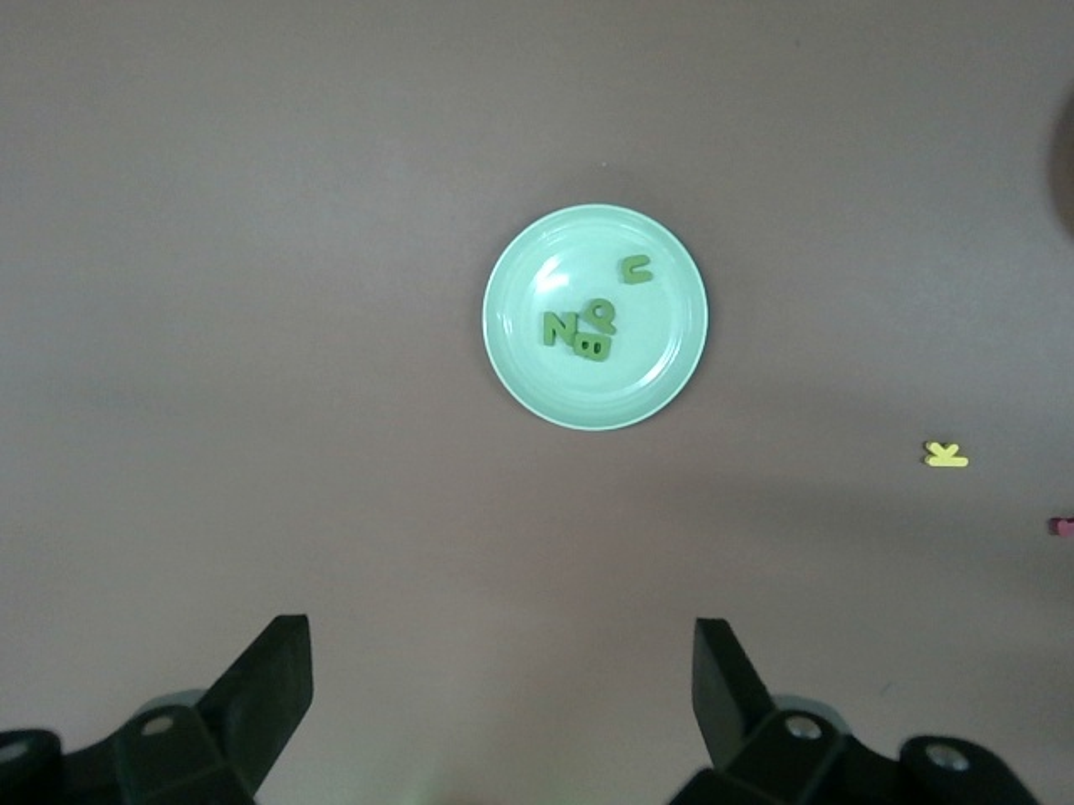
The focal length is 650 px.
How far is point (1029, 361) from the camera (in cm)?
57.0
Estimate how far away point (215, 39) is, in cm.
59.7
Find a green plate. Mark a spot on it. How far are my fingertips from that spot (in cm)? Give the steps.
Where the fingertips would meet: at (501, 655), depth ≈ 16.4 cm
Green plate: at (505, 321), depth ≈ 60.0 cm
Forward = object depth - fingertip depth = 60.0 - 16.4 = 43.6 cm
Right of the fingertips ≈ -2.3 cm
Down from the fingertips ≈ -14.4 cm
Total distance = sqrt(forward^2 + right^2 + down^2) = sqrt(43.6^2 + (-2.3)^2 + (-14.4)^2) = 46.0 cm
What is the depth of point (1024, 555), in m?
0.598
